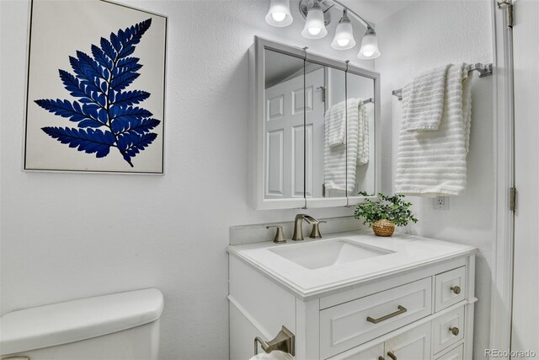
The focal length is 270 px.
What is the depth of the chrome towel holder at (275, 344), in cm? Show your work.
Opposite edges: (253, 341), (294, 341)
True span ≈ 12.4 cm
Apparent span = 294 - 253 = 41 px
Distance = focal length * true span / apparent span = 270 * 12.4 / 41 = 81.7 cm
